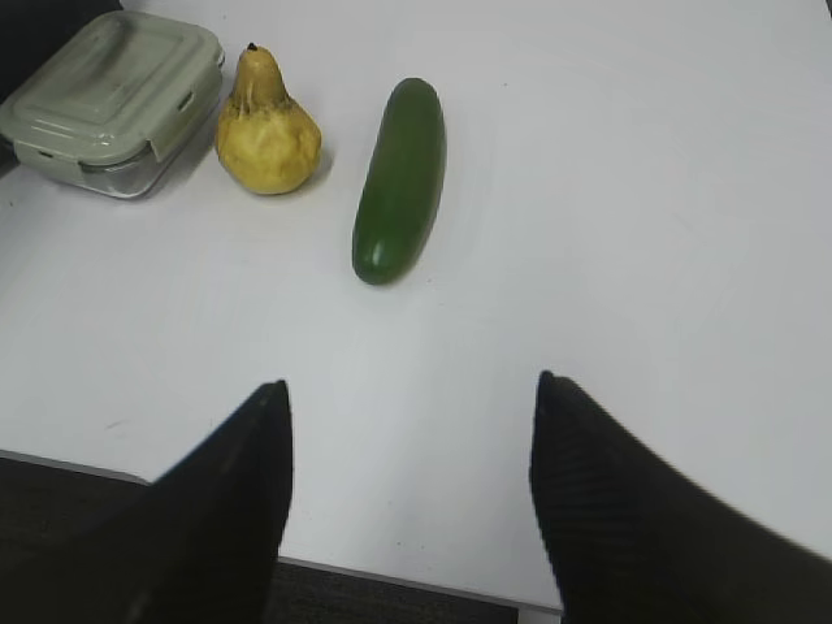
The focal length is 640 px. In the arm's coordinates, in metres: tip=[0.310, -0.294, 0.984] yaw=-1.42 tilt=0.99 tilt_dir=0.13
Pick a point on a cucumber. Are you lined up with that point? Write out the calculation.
Cucumber: at (403, 187)
Going straight down, the gripper lands at: (387, 584)
Gap right in the image ≈ 0.007 m
Gap up in the image ≈ 0.217 m
Image right, in the arm's axes = (cos(yaw), sin(yaw)) = (cos(-1.42), sin(-1.42)) = (0.150, -0.989)
Image up, in the arm's axes = (-sin(yaw), cos(yaw)) = (0.989, 0.150)
Move = gap right × image right + gap up × image up = 0.007 × (0.150, -0.989) + 0.217 × (0.989, 0.150) = (0.216, 0.026) m
New position = tip + move = (0.310, -0.294) + (0.216, 0.026) = (0.526, -0.268) m
Distance to move = √(0.216² + 0.026²) = 0.218 m
Lined up (within 0.02 m)? 0.218 ≥ 0.02, so no
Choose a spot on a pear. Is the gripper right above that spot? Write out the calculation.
Pear: at (267, 135)
Going straight down, the gripper lands at: (387, 584)
Gap right in the image ≈ -0.077 m
Gap up in the image ≈ 0.245 m
Image right, in the arm's axes = (cos(yaw), sin(yaw)) = (cos(-1.42), sin(-1.42)) = (0.150, -0.989)
Image up, in the arm's axes = (-sin(yaw), cos(yaw)) = (0.989, 0.150)
Move = gap right × image right + gap up × image up = -0.077 × (0.150, -0.989) + 0.245 × (0.989, 0.150) = (0.231, 0.113) m
New position = tip + move = (0.310, -0.294) + (0.231, 0.113) = (0.541, -0.181) m
Distance to move = √(0.231² + 0.113²) = 0.257 m
Lined up (within 0.02 m)? 0.257 ≥ 0.02, so no
